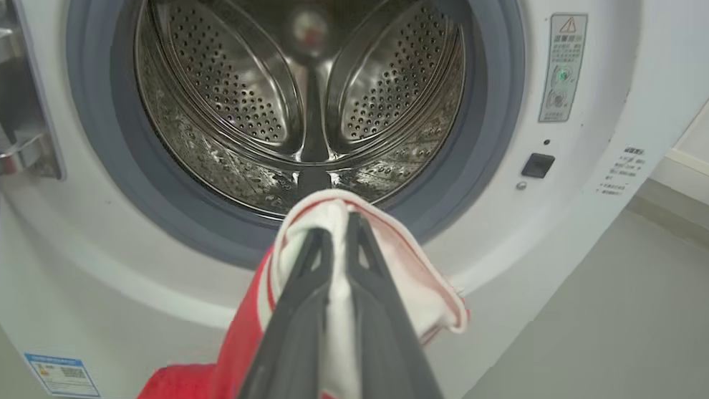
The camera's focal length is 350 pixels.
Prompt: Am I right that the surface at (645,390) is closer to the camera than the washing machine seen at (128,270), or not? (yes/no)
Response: no

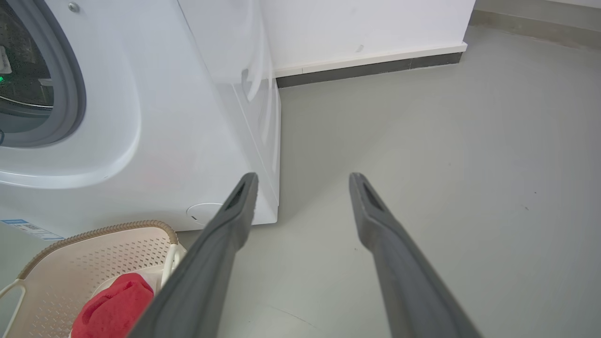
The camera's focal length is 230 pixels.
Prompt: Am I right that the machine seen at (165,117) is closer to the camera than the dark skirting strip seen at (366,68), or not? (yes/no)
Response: yes

